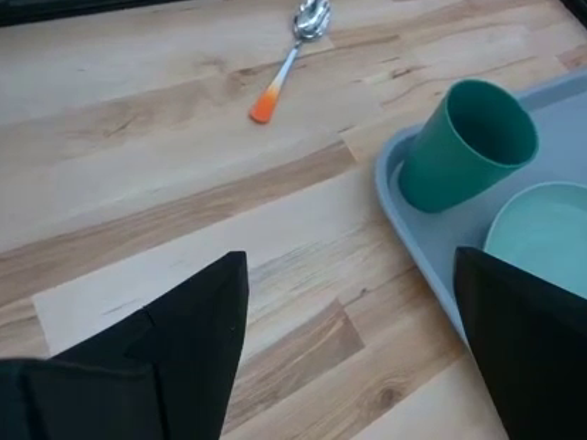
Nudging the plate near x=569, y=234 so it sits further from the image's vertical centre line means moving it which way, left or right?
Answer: right
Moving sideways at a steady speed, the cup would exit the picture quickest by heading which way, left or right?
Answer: right
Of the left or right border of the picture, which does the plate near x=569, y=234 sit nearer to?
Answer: right
